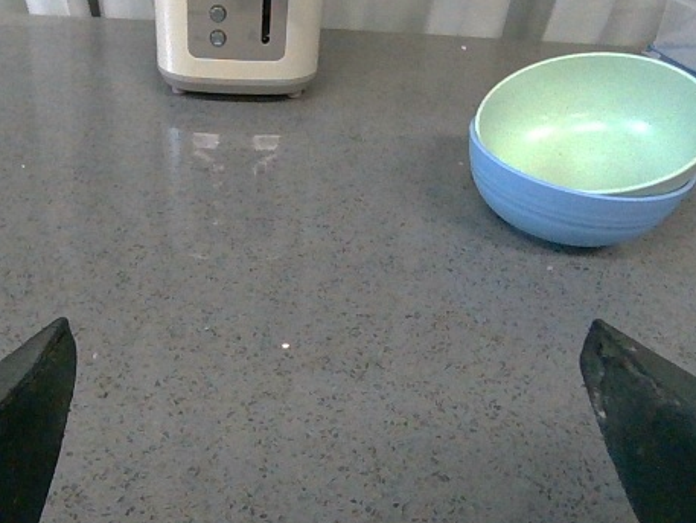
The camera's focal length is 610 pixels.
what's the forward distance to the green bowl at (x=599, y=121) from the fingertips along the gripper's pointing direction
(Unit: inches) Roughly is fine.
13 in
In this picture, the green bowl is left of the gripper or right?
right
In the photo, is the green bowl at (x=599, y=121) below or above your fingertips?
above
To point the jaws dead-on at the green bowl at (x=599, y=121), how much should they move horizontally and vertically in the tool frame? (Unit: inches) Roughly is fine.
right: 9 in, down: 4 in
